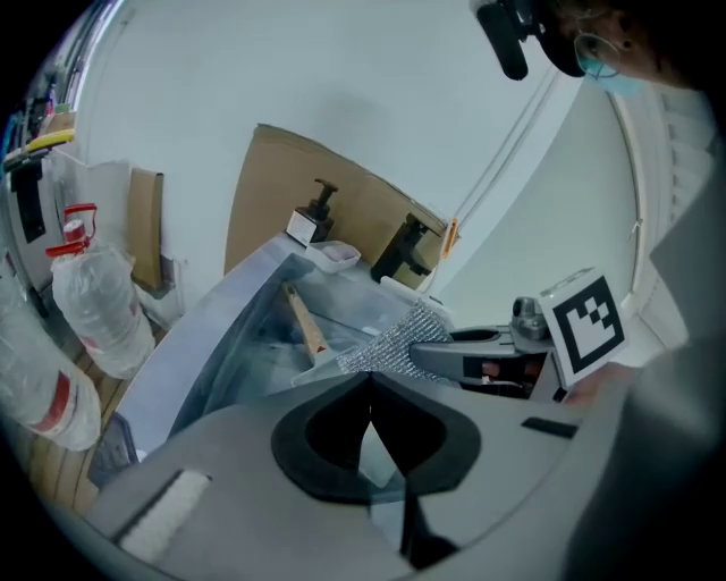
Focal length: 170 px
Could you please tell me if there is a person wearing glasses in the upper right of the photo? Yes, a person wearing glasses is partly visible there.
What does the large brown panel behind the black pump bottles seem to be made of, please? Cardboard
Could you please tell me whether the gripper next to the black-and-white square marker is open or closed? It looks closed on a silvery cloth.
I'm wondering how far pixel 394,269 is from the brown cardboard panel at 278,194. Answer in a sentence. The distance separating the brown cardboard panel at 278,194 and pixel 394,269 is roughly 0.349 meters.
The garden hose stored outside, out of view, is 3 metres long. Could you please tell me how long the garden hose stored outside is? The garden hose is 3 metres long.
